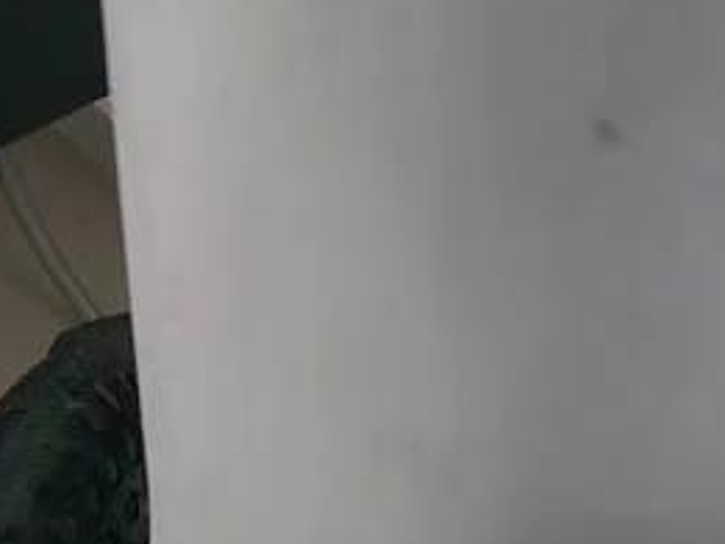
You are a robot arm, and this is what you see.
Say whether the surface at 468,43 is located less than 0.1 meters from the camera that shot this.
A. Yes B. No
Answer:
A
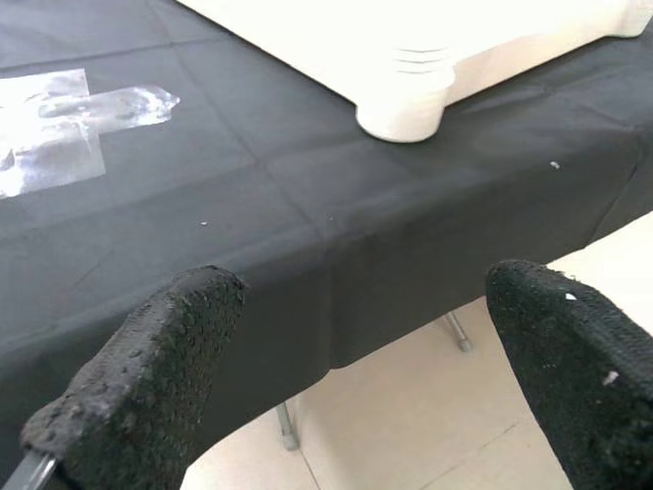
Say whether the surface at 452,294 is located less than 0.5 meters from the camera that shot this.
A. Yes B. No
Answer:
A
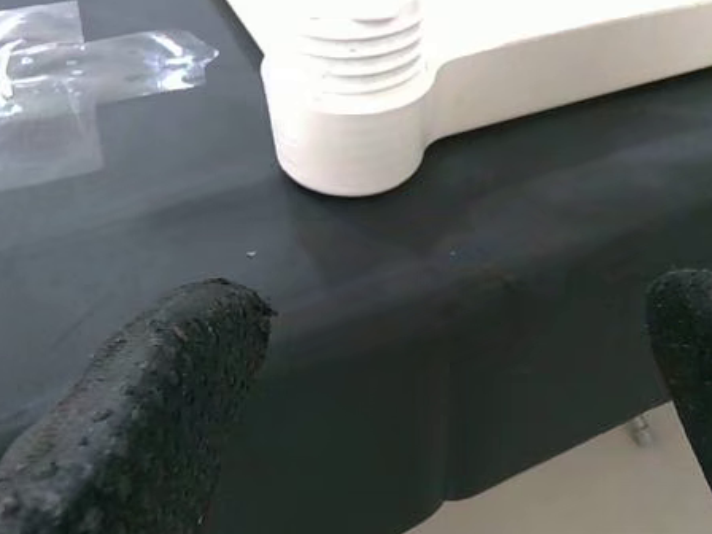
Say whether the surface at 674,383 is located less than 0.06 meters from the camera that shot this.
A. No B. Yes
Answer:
A
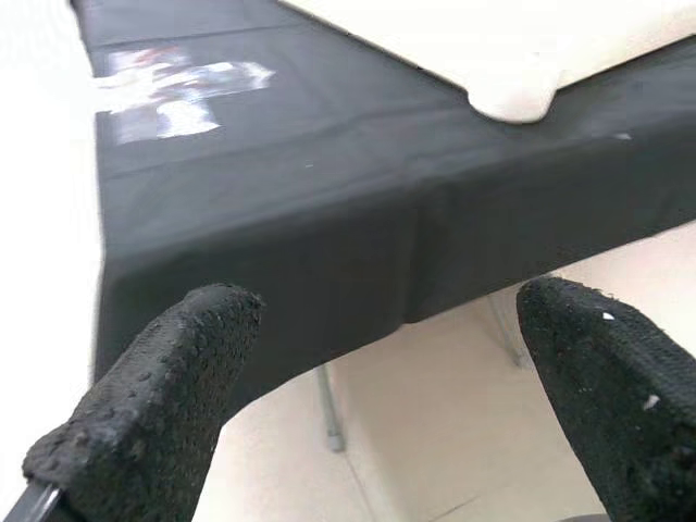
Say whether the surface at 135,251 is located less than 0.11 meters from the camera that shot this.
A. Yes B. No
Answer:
B
